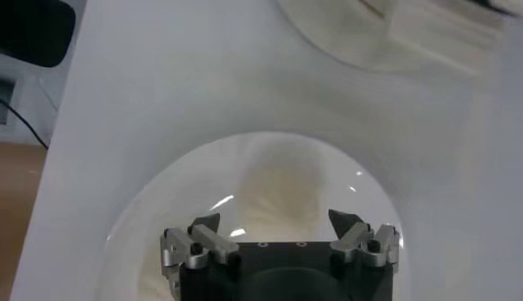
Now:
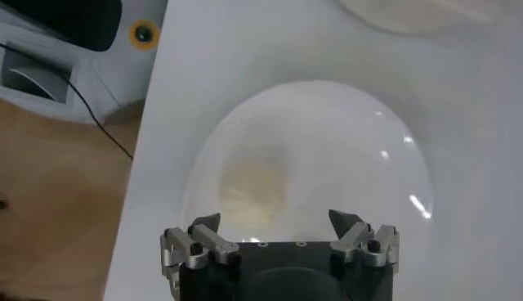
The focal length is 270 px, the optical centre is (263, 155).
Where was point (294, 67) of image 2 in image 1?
[246, 112]
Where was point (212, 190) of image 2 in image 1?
[135, 273]
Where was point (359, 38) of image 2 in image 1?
[327, 76]
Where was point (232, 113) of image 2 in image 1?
[158, 177]
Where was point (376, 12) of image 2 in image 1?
[346, 47]
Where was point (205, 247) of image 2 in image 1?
on the gripper
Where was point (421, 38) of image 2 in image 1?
[398, 78]
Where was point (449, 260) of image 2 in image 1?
out of view
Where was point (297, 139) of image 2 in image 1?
[247, 202]
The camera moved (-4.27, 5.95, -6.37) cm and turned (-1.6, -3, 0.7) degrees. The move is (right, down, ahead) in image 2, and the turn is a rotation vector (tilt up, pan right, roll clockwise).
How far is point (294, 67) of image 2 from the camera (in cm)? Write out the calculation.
Match in image 1: (246, 112)
Lens distortion: small
Without the rotation = (246, 112) rotated by (1.6, 3, -0.7) degrees = (260, 104)
Disparity in y = 104 − 67 = 37 px
Pixels from centre = 104 − 155 = -51 px
Depth = (focal length × move down − pixels from centre × move ahead) / disparity = (270 × 5.95 − (-51) × (-6.37)) / 37 = (1606.5 − 324.87) / 37 = 1281.63 / 37 = 34.6 cm
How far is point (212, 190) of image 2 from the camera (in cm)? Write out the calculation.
Match in image 1: (135, 273)
Lens distortion: small
Without the rotation = (135, 273) rotated by (1.6, 3, -0.7) degrees = (155, 263)
Disparity in y = 263 − 190 = 73 px
Pixels from centre = 263 − 155 = 108 px
Depth = (focal length × move down − pixels from centre × move ahead) / disparity = (270 × 5.95 − 108 × (-6.37)) / 73 = (1606.5 − (-687.96)) / 73 = 2294.46 / 73 = 31.4 cm
